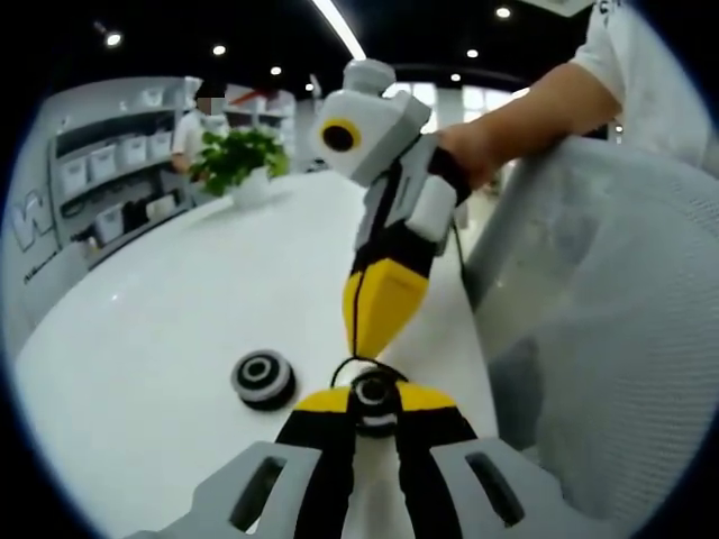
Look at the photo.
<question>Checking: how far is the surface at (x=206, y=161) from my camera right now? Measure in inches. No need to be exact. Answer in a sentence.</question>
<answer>From the viewpoint of this photo, the surface at (x=206, y=161) is 23in away.</answer>
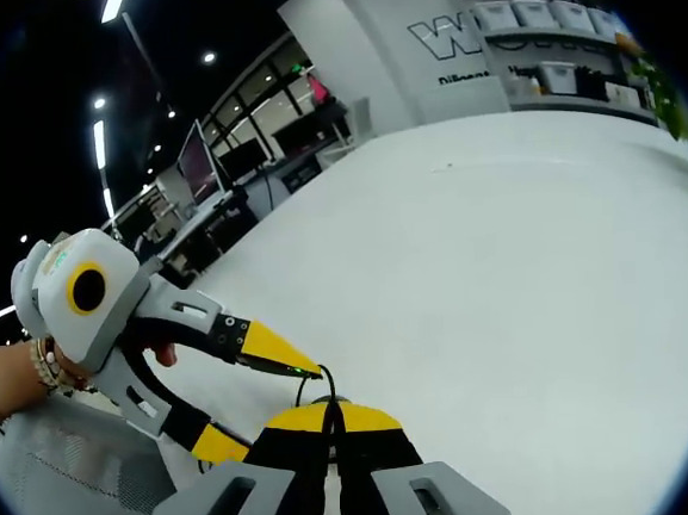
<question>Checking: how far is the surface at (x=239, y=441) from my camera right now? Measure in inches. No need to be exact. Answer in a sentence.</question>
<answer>From the viewpoint of this photo, the surface at (x=239, y=441) is 4in away.</answer>
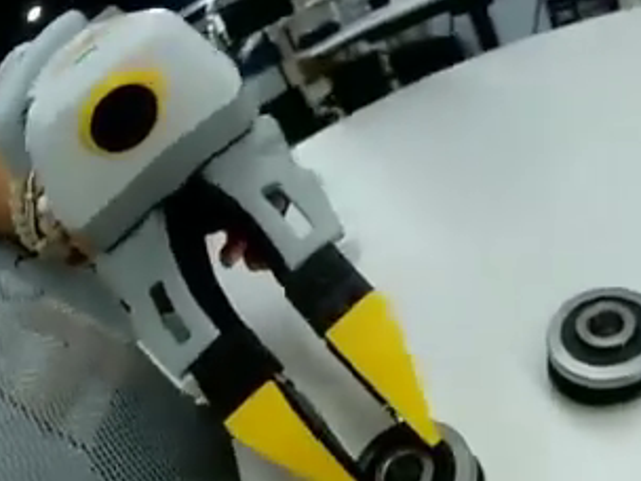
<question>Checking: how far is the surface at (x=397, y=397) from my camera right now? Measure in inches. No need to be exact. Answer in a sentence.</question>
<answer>From the viewpoint of this photo, the surface at (x=397, y=397) is 5in away.</answer>
